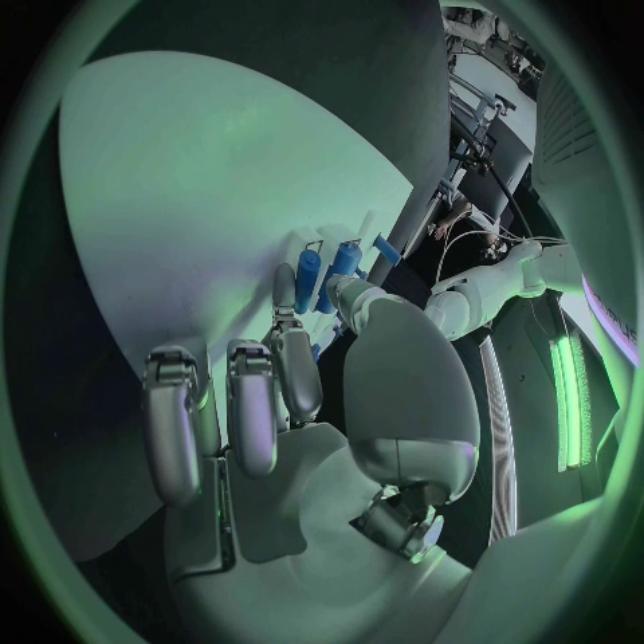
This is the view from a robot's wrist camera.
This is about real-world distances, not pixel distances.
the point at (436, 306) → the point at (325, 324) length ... 0.243 m
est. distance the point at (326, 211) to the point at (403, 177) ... 0.165 m
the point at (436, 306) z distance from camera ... 0.333 m
